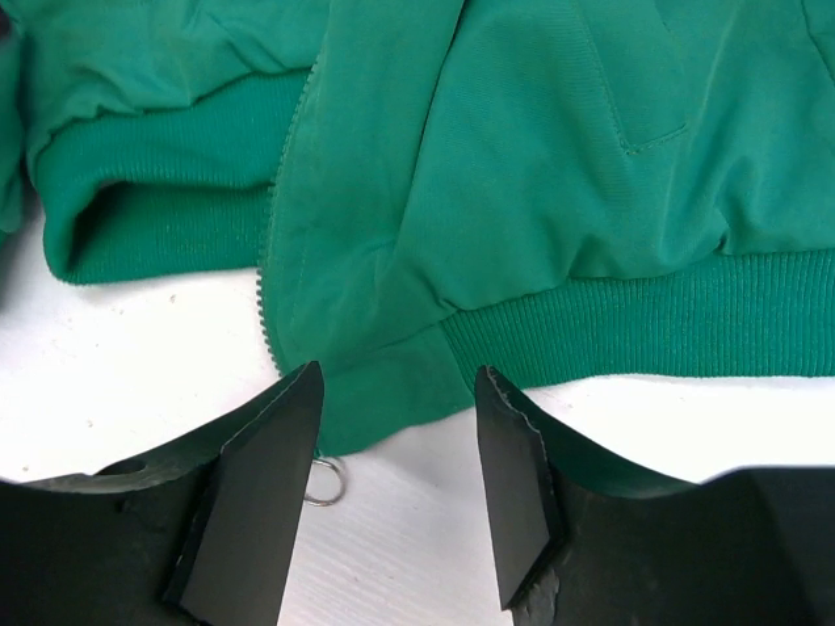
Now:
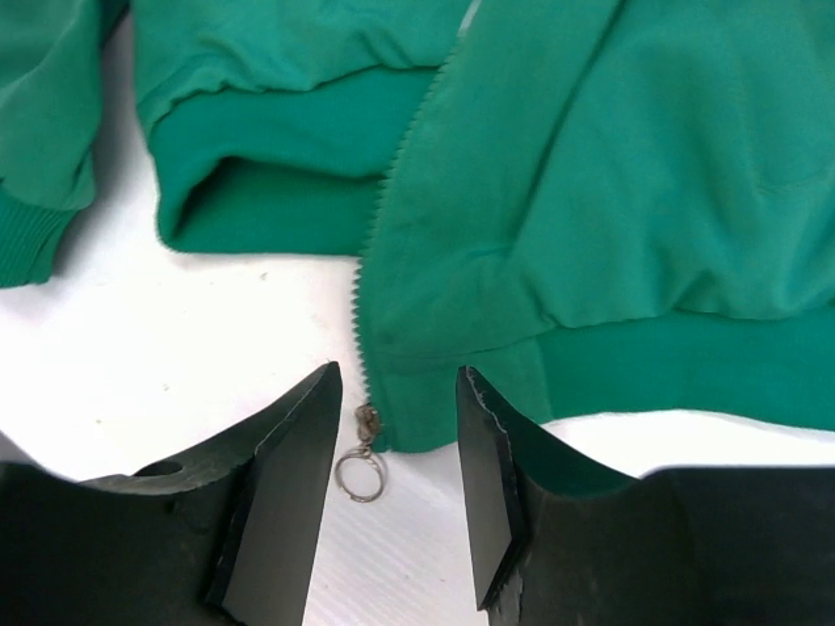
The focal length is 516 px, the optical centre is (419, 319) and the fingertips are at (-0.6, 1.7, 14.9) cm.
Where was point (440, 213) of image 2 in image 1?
[329, 213]
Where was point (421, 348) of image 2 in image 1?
[333, 349]
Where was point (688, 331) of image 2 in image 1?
[586, 298]
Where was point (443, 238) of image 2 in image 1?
[334, 238]
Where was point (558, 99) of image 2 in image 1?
[425, 84]
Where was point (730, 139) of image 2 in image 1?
[592, 103]
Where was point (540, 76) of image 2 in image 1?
[405, 65]
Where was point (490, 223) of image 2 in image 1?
[377, 218]
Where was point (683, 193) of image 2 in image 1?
[556, 162]
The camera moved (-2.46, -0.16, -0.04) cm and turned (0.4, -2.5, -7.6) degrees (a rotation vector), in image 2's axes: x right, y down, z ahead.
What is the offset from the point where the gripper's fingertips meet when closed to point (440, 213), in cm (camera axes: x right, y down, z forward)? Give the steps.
Same point in image 1: (329, 213)
Lens distortion: small
Without the rotation = (329, 213) rotated by (-0.4, 2.5, 7.6) degrees = (367, 208)
Disparity in x = 367 - 440 = -73 px
Pixels from centre = 367 - 419 = -52 px
Depth = (focal length · move right - pixels from centre · move ahead) / disparity = (516 · (-2.46) - (-52) · (-0.04)) / (-73) = (-1269.36 - 2.08) / (-73) = -1271.44 / (-73) = 17.4 cm
Right of the camera = (x - centre x) · depth / focal length = (440 - 419) · 17.4 / 516 = 0.7 cm
Down from the camera = (y - centre y) · depth / focal length = (213 - 319) · 17.4 / 516 = -3.6 cm
From the fingertips = (right, down, depth) - fingertips = (0.7, -3.6, 17.4) - (-0.6, 1.7, 14.9) = (1.3, -5.3, 2.5) cm
Between the fingers? no
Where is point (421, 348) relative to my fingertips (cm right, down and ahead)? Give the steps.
Same point in image 1: (333, 349)
Lens distortion: small
Without the rotation = (333, 349) rotated by (-0.4, 2.5, 7.6) degrees = (352, 342)
Disparity in x = 352 - 421 = -69 px
Pixels from centre = 352 - 419 = -67 px
Depth = (focal length · move right - pixels from centre · move ahead) / disparity = (516 · (-2.46) - (-67) · (-0.04)) / (-69) = (-1269.36 - 2.68) / (-69) = -1272.04 / (-69) = 18.4 cm
Right of the camera = (x - centre x) · depth / focal length = (421 - 419) · 18.4 / 516 = 0.1 cm
Down from the camera = (y - centre y) · depth / focal length = (348 - 319) · 18.4 / 516 = 1.0 cm
From the fingertips = (right, down, depth) - fingertips = (0.1, 1.0, 18.4) - (-0.6, 1.7, 14.9) = (0.7, -0.7, 3.5) cm
Between the fingers? no
